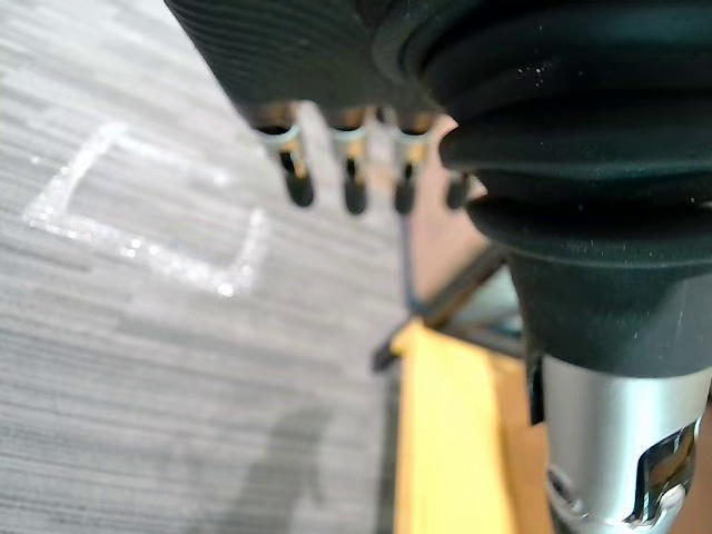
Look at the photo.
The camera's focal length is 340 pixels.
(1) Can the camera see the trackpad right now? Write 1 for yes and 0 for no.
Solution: 0
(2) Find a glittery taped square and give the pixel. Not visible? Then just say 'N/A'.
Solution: column 144, row 224
